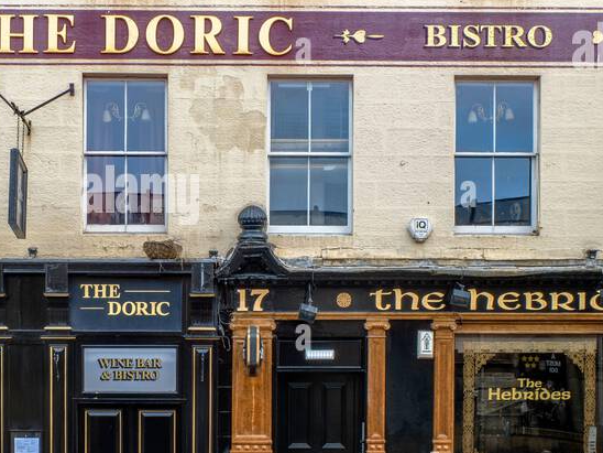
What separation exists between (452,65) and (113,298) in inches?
212

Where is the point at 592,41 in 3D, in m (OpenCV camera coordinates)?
(3.76, -2.42, 15.10)

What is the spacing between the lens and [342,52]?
14.7m

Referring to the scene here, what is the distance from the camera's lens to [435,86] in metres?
14.8

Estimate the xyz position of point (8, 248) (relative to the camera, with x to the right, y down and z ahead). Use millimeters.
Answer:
(-3818, 284, 13906)

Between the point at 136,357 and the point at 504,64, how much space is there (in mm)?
6162

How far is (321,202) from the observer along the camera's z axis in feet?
48.3

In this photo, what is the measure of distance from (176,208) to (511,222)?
4.45 m

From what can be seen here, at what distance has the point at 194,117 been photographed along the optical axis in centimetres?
1437

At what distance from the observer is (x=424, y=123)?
14.8 m

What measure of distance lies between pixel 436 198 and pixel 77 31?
5205 mm

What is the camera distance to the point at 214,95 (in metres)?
14.4

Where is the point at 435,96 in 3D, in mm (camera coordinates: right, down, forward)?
(1722, -1703, 14802)

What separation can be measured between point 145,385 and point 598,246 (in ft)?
20.3

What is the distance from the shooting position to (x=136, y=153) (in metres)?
14.3

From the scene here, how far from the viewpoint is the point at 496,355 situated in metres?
14.9

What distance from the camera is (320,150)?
1471cm

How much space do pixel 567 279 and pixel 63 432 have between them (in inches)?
268
